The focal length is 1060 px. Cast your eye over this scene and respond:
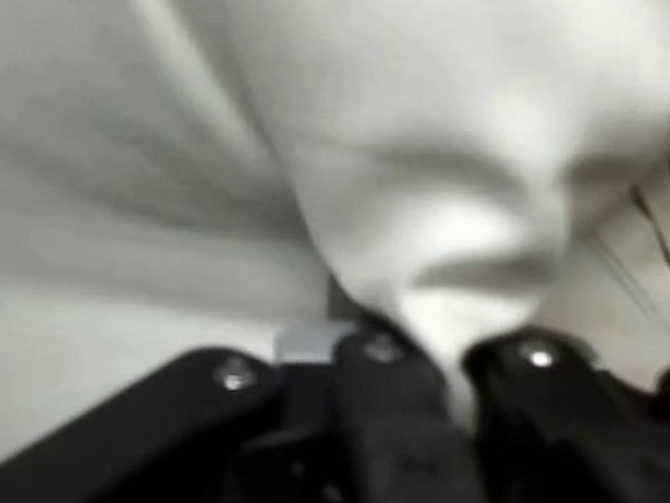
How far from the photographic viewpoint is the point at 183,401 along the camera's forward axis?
0.376 feet

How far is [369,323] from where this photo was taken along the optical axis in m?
0.14

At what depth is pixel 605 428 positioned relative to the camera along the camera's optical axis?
0.11 m

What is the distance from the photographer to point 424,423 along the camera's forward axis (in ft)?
0.36

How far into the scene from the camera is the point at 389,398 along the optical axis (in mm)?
119

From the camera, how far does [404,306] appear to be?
0.483 feet

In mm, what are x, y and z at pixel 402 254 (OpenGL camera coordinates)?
(9, 0, -147)

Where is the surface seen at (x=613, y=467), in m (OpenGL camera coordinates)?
(0.025, -0.020, -0.103)

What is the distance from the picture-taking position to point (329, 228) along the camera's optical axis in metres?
0.15

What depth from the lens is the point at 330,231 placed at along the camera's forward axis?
0.15 meters

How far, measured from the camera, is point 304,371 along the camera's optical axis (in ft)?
0.44

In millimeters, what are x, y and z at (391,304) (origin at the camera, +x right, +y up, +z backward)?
(7, -7, -149)
